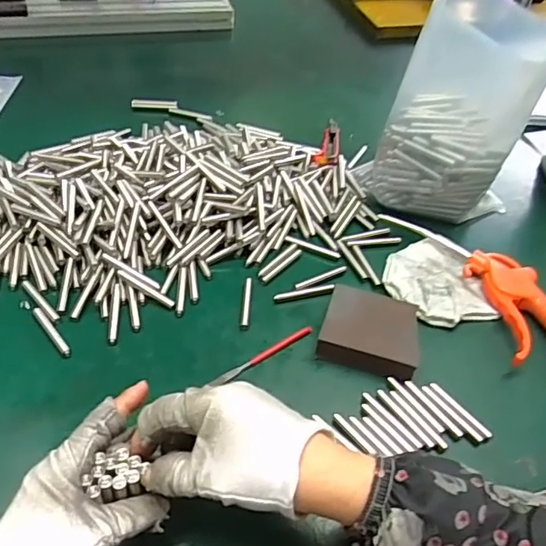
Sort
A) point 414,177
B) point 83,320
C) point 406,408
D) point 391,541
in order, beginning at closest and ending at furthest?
point 391,541
point 406,408
point 83,320
point 414,177

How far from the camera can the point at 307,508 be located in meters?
0.261

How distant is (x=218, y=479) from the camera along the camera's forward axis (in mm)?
274

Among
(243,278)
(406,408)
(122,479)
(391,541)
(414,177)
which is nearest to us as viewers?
(391,541)

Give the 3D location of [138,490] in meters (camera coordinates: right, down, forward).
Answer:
(-0.080, 0.129, 0.308)

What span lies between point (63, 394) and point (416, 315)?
0.307 metres

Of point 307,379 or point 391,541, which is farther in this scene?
point 307,379

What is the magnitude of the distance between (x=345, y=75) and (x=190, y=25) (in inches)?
12.08

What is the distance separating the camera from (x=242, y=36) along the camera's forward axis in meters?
1.001

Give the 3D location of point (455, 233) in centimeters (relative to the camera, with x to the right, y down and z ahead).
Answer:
(20.7, -4.4, 60.2)

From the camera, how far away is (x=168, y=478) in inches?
11.58

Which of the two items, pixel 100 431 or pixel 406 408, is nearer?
pixel 100 431

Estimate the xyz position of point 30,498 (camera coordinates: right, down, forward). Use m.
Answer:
(-0.131, 0.122, 0.280)

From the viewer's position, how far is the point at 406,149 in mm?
556

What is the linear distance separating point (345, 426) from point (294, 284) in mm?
156

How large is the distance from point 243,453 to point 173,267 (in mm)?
265

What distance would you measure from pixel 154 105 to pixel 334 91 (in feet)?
0.936

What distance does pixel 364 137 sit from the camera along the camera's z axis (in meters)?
0.717

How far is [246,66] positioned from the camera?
93.3 centimetres

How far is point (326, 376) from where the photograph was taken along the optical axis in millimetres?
431

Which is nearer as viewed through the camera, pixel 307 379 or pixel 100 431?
pixel 100 431

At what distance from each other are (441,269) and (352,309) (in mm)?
128

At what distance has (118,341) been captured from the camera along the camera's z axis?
441 millimetres
